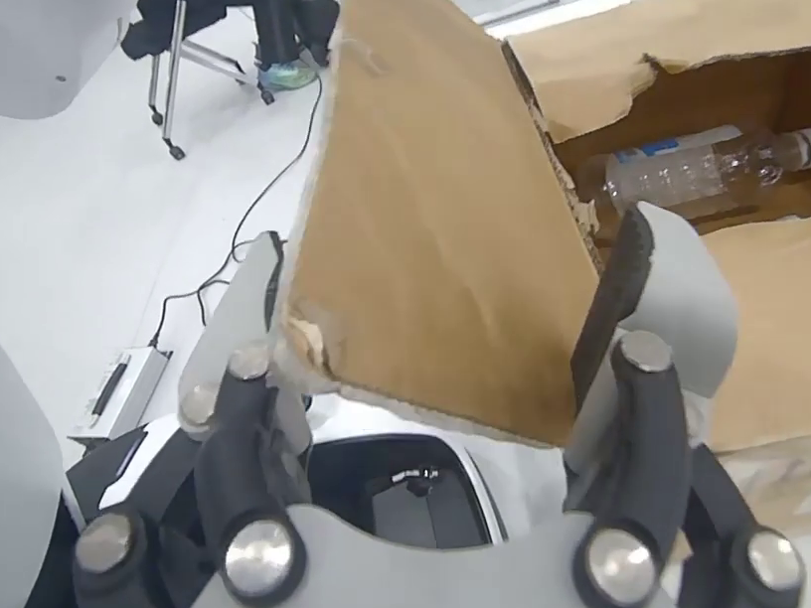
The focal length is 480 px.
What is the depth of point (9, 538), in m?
0.292
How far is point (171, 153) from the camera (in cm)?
212.9
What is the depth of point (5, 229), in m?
2.109
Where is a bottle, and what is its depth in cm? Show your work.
Pixel: (709, 172)
Edges: (695, 135), (711, 212)
Span in the image = √((711 - 695)² + (212 - 135)²) = 79 px
Physical span ≈ 6.1 cm
Depth = focal length · physical span / span in the image = 480 · 6.1 / 79 = 37.1 cm
